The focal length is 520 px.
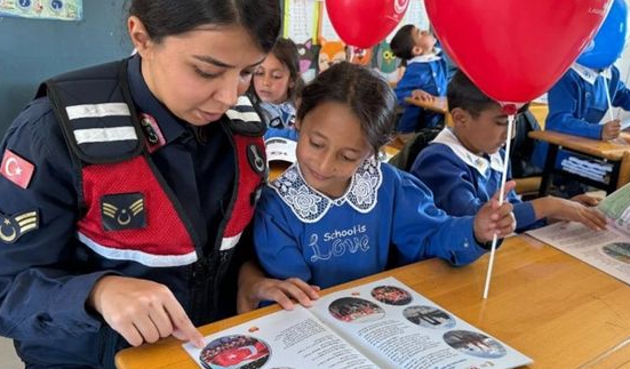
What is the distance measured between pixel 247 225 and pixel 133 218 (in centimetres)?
26

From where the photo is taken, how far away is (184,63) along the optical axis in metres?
0.77

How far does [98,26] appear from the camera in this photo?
2647 millimetres

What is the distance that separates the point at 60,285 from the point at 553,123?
2.34 meters

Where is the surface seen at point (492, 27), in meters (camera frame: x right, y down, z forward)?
(0.28, -0.25, 0.82)

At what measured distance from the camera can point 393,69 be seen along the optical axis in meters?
3.86

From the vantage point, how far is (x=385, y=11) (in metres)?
2.11

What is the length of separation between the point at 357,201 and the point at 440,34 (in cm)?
38

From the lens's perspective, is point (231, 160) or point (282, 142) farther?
point (282, 142)

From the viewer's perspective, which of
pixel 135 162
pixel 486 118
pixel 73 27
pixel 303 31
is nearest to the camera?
pixel 135 162

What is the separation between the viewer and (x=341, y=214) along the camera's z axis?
1096mm

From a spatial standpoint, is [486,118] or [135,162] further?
[486,118]

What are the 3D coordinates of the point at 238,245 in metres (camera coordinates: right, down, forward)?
(-0.15, 0.12, 1.04)

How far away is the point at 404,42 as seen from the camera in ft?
11.8

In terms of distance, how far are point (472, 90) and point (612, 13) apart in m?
1.03

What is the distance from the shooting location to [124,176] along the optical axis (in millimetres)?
791

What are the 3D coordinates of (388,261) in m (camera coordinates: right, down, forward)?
(0.17, 0.18, 1.19)

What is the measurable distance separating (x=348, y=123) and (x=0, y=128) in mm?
2220

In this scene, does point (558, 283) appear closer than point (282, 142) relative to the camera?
Yes

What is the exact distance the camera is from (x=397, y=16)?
224 centimetres

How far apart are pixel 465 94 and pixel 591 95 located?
1.50 metres

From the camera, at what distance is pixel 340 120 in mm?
1045

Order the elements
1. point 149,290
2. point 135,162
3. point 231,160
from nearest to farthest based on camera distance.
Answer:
1. point 149,290
2. point 135,162
3. point 231,160
